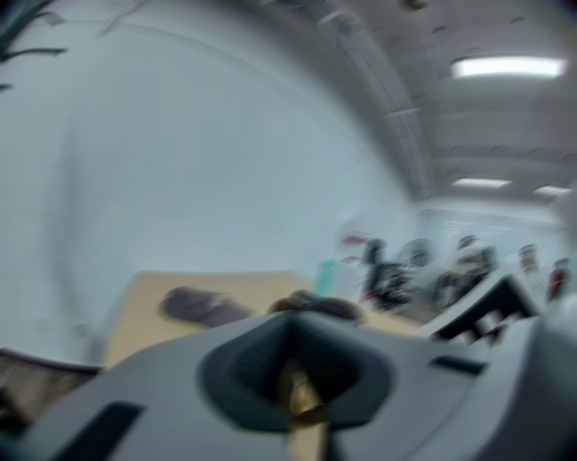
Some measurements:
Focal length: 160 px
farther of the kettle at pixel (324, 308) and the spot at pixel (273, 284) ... The spot at pixel (273, 284)
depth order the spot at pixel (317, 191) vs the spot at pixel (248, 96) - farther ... The spot at pixel (317, 191)
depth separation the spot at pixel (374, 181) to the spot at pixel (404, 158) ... 0.93 m
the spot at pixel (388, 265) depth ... 2.35 m
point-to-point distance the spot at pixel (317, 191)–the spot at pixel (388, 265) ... 1.94 m
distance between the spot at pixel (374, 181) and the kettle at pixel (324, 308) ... 2.33 m
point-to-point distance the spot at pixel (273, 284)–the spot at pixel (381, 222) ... 2.22 m
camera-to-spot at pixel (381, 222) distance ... 2.39 m
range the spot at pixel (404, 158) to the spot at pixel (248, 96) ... 3.67 m
